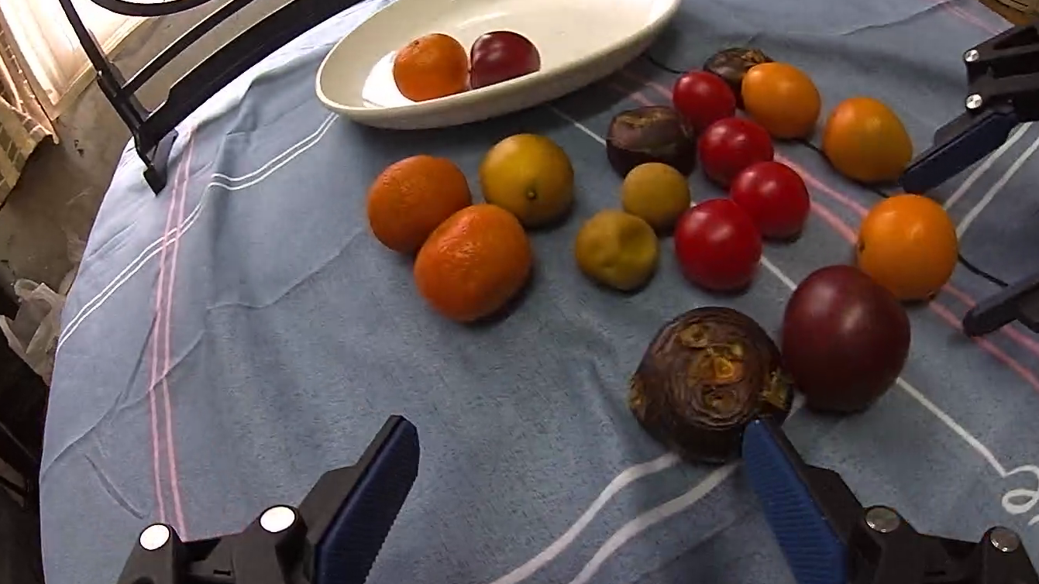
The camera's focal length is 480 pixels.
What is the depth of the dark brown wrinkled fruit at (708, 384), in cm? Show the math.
Physical size ≈ 4.2 cm
Opposite edges: (648, 432), (769, 337)
Apparent size = sqrt((769 - 648)^2 + (432 - 337)^2) = 154 px
Distance = focal length * physical size / apparent size = 480 * 4.2 / 154 = 13.1 cm
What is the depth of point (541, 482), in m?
0.132
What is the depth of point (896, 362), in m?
0.107
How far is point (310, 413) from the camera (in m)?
0.157
